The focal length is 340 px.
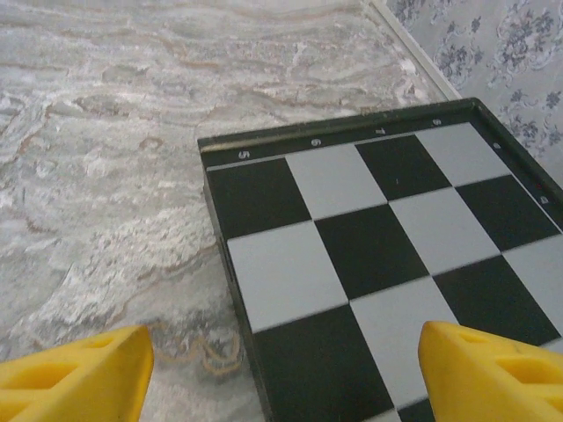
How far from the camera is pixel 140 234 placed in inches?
7.36

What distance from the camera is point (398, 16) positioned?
45.1cm

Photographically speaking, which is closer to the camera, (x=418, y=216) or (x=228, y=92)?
(x=418, y=216)

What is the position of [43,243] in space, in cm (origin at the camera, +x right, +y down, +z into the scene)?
(-12.5, 1.7, 17.8)

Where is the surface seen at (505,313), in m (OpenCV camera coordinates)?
(0.092, 0.042, 0.141)

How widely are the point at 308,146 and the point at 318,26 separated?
0.677ft

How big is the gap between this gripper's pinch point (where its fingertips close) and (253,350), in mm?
36

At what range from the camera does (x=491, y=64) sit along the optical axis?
12.93 inches

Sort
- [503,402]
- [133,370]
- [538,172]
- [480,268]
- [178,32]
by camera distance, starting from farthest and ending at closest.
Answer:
[178,32], [538,172], [480,268], [133,370], [503,402]

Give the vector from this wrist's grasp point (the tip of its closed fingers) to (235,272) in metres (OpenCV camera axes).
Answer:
(-0.020, -0.011, 0.045)

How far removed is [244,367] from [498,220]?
0.14 metres

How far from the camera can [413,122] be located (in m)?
0.20

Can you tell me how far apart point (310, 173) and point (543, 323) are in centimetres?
11.8

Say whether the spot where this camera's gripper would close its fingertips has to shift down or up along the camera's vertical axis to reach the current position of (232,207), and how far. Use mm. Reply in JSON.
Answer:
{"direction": "up", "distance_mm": 37}

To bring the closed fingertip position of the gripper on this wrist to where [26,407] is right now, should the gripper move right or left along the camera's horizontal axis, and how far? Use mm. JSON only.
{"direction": "left", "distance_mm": 44}

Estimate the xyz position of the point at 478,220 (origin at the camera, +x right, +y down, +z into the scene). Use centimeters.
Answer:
(9.5, 0.4, 16.7)

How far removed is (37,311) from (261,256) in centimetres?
11.1

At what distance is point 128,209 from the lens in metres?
0.20

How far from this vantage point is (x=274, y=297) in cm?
13.5

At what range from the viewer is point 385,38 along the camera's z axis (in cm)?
33.1

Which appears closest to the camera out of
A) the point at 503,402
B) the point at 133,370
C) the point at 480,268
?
the point at 503,402

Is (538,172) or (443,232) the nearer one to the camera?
(443,232)

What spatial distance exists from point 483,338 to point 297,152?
12.2 centimetres

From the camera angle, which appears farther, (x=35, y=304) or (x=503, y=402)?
(x=35, y=304)

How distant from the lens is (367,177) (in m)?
0.17

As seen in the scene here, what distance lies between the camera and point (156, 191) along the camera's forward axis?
0.667ft

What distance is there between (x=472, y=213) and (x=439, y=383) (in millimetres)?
110
